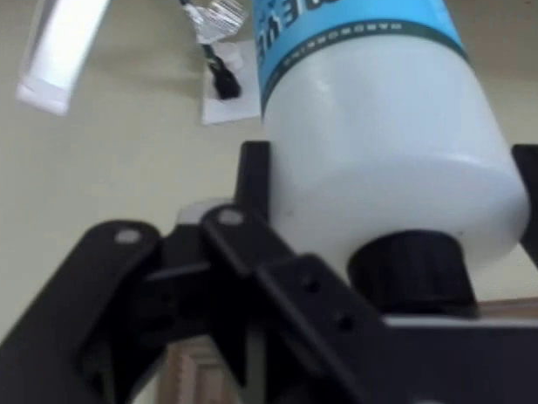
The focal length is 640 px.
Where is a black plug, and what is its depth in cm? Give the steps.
Position in the image: (225, 82)
Edge pixels: (213, 59), (232, 98)
Size in the image = sqrt((232 - 213)**2 + (98 - 59)**2) = 43 px
Actual size ~ 4.9 cm
Depth = focal length * actual size / size in the image = 640 * 4.9 / 43 = 72.9 cm
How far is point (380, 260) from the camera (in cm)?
14.0
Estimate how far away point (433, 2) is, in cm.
18.2
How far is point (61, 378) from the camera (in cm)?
8.3
